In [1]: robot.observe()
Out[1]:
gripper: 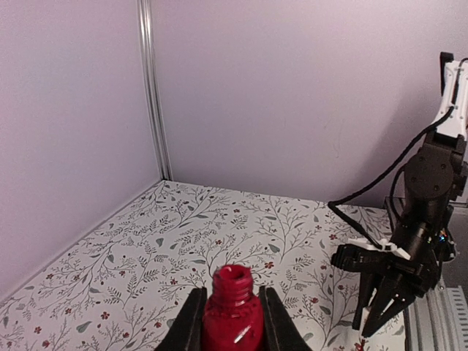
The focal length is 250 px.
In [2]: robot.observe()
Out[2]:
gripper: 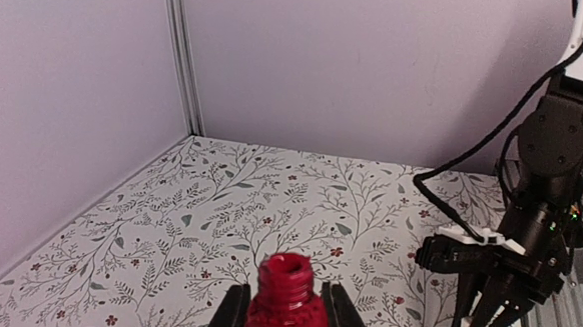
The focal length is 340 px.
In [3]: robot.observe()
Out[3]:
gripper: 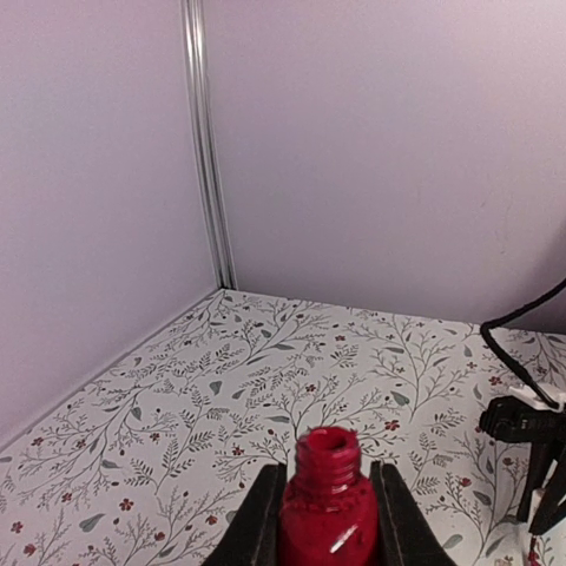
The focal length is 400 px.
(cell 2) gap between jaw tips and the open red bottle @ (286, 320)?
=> about 3.0 centimetres
